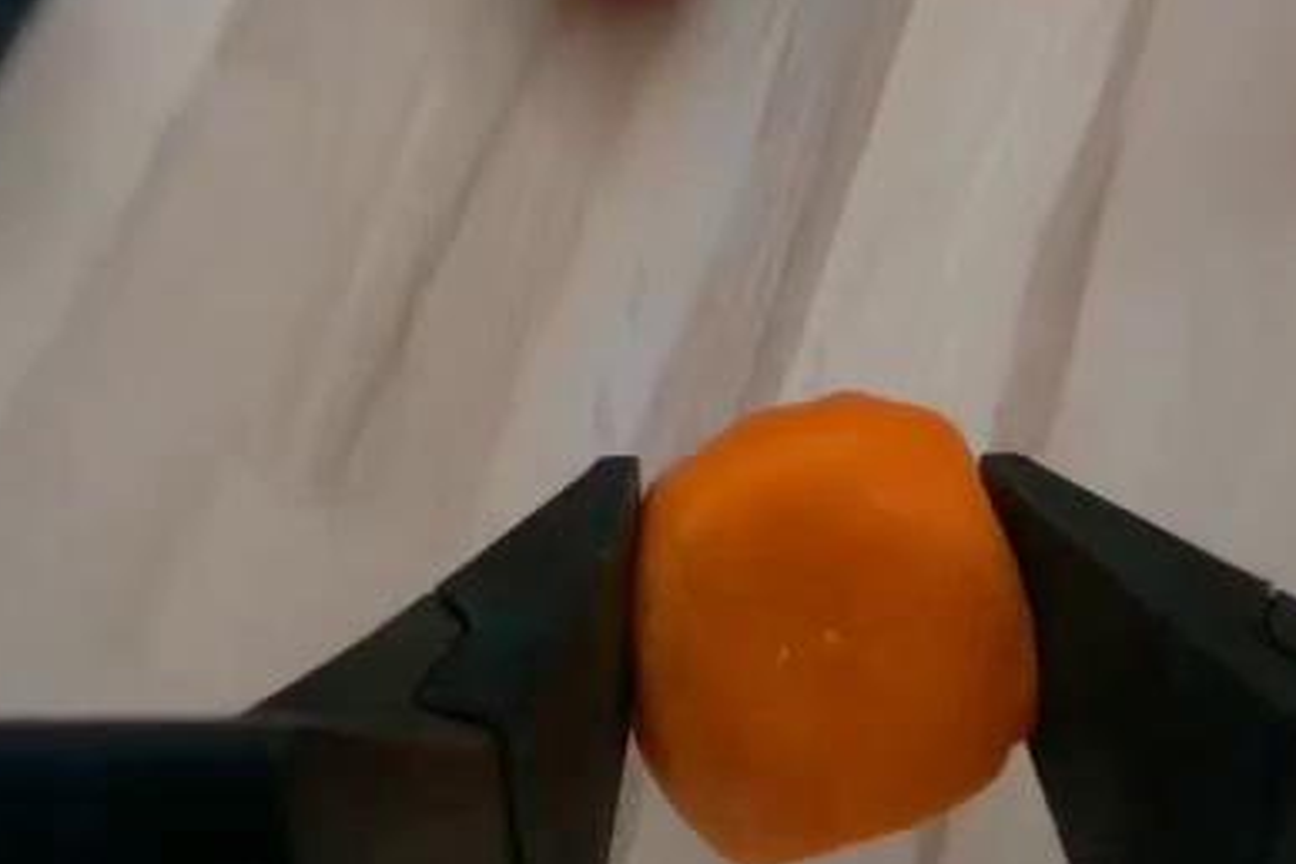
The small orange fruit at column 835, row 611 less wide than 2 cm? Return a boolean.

False

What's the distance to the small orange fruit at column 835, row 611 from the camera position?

Approximately 8.9 cm.

